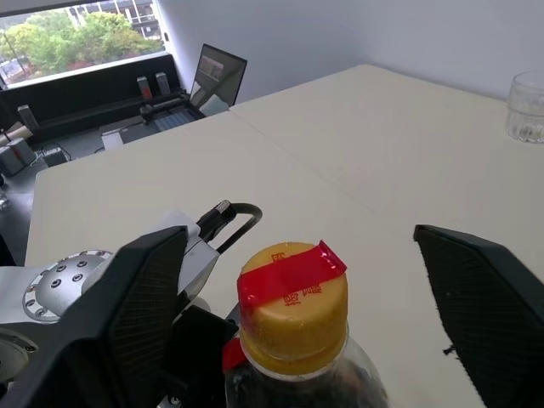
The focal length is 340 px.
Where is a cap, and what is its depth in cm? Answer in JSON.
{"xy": [293, 304], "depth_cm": 8.0}
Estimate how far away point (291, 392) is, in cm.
9.3
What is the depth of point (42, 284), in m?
0.208
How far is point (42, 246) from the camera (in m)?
0.471
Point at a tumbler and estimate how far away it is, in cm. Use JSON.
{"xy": [527, 105], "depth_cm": 48.2}
